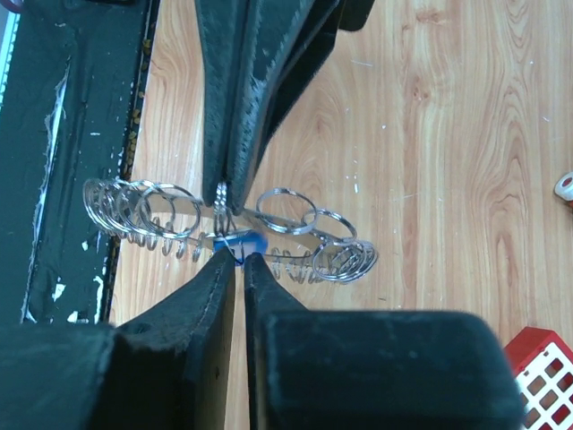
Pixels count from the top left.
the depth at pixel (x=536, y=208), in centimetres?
approximately 39.8cm
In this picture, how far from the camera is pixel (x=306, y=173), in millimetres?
approximately 369mm
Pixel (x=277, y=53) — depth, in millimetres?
approximately 96mm
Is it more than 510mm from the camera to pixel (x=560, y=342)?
no
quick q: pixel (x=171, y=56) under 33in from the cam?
yes
